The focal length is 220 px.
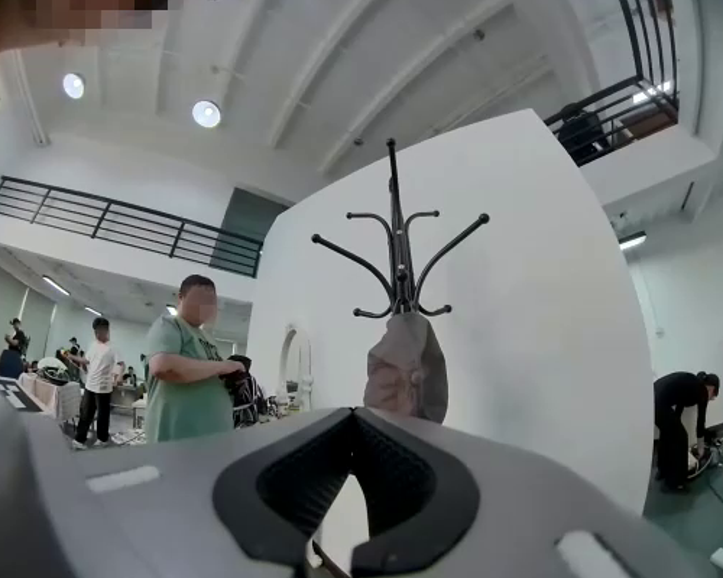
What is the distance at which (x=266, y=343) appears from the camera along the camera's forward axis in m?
2.302

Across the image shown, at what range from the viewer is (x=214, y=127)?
408.1 centimetres

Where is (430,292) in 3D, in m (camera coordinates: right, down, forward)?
(0.241, 0.011, 0.751)

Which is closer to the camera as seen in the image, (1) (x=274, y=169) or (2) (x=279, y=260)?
(2) (x=279, y=260)

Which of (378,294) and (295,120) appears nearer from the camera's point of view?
(378,294)

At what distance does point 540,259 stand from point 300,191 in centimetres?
594.3

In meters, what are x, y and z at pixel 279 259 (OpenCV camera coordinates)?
(-1.060, -0.394, 2.729)

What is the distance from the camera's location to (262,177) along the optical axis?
494.4 cm

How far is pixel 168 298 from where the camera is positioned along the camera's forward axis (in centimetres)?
367.5

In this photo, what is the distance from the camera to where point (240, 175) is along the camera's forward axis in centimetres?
461.4

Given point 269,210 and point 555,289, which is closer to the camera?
point 555,289

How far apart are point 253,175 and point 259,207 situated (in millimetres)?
893

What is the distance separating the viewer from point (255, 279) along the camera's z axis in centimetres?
393.9

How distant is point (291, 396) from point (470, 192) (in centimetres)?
162.1

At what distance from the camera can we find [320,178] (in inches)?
233.17

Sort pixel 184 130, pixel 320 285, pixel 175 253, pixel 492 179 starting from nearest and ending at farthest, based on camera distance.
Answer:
pixel 492 179
pixel 320 285
pixel 175 253
pixel 184 130

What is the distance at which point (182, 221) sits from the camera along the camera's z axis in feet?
11.166

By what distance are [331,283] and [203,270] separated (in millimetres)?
3377

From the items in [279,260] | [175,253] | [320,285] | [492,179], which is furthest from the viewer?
[175,253]

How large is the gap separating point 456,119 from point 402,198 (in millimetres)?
4934

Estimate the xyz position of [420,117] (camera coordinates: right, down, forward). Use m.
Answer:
(1.330, -3.861, 4.188)

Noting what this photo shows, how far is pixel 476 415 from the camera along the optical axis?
501 mm

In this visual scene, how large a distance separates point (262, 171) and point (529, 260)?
611.3cm
